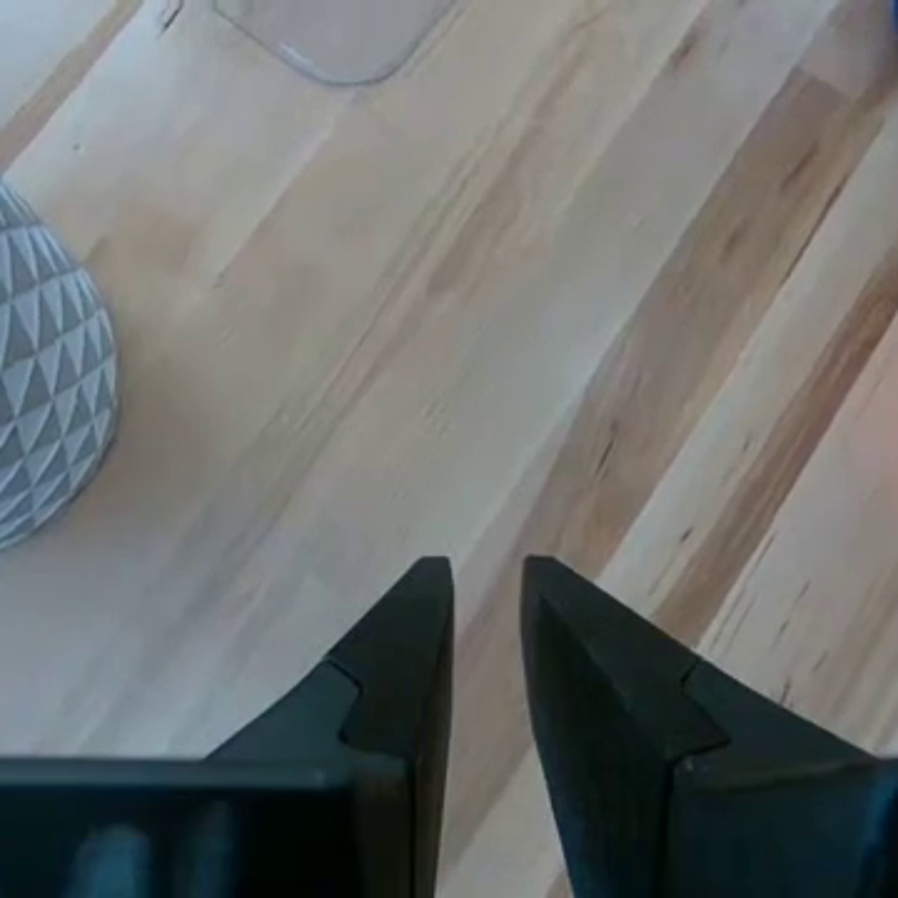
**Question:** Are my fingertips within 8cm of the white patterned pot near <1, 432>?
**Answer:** No.

